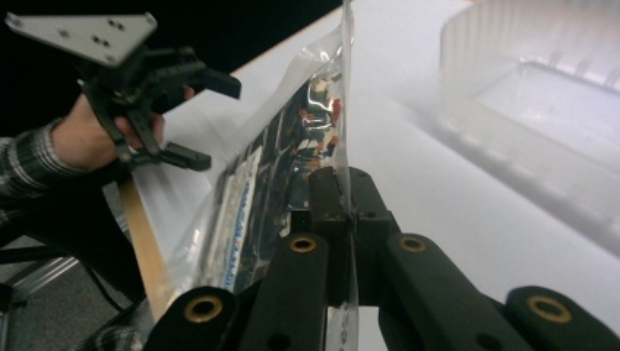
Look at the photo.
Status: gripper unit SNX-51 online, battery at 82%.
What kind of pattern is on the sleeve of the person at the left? A plaid or checked pattern
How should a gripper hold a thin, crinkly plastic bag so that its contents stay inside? Gently, without tearing the plastic
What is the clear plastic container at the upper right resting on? The white tabletop
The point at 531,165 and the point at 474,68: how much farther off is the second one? 2.2 inches
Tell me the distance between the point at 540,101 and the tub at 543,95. 0.3 inches
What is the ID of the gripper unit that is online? The gripper unit's ID is SNX-51.
